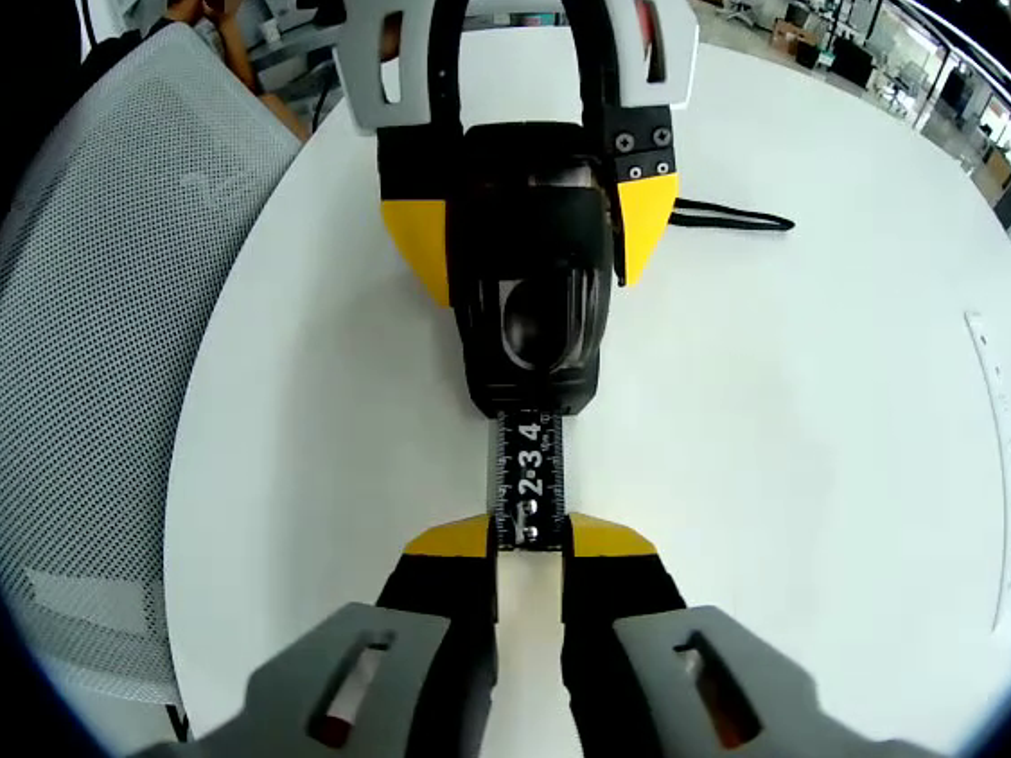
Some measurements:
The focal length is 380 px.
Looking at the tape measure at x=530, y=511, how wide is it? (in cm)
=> 2.2 cm
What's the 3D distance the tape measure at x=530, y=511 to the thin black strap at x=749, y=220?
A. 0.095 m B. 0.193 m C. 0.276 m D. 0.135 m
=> B
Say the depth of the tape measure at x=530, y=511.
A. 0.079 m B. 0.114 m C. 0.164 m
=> B
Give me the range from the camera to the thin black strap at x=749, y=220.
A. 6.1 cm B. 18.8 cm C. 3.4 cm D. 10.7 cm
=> B
